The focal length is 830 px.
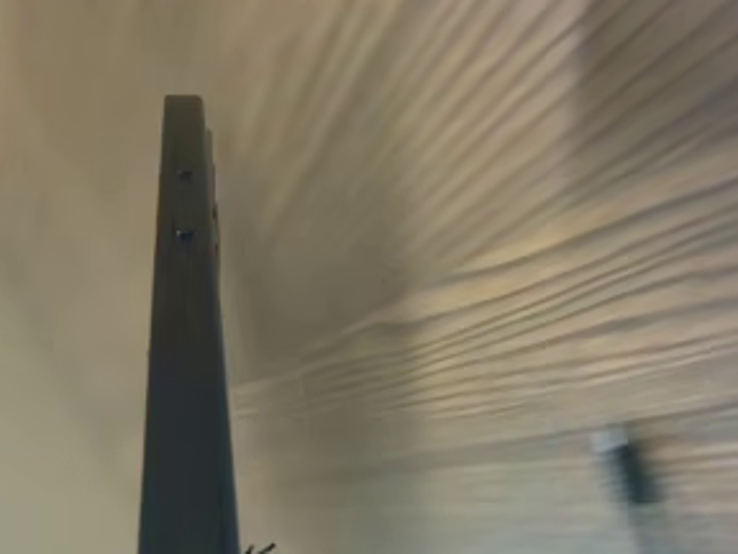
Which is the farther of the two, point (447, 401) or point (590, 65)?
point (447, 401)

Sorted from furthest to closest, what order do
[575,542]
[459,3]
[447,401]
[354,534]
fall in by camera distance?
[354,534]
[447,401]
[575,542]
[459,3]

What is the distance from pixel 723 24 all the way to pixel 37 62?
0.524m

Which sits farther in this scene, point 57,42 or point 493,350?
point 57,42

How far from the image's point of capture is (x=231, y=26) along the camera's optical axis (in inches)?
15.15

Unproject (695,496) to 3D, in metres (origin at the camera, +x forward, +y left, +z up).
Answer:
(0.297, -0.106, -0.073)

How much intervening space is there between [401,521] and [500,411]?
14.0cm

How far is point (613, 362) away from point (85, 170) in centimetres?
45.8

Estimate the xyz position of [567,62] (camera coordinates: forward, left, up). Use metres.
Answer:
(0.261, -0.056, 0.063)

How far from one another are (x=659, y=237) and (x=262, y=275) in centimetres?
25.1

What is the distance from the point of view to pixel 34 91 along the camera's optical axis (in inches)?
25.39

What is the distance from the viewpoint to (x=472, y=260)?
33.0 cm

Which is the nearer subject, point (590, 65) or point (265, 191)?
point (590, 65)

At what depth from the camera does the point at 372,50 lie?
1.055 feet

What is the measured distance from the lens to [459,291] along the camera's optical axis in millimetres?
345

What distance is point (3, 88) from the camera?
70.6 centimetres

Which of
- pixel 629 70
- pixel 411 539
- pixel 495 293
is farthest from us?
pixel 411 539

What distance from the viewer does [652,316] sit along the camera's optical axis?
0.916ft

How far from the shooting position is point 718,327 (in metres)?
0.263

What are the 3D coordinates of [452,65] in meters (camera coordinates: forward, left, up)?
(0.295, -0.027, 0.072)

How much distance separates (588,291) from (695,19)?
0.314 feet

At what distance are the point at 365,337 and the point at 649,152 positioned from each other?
0.191 metres

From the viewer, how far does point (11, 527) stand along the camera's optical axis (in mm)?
980
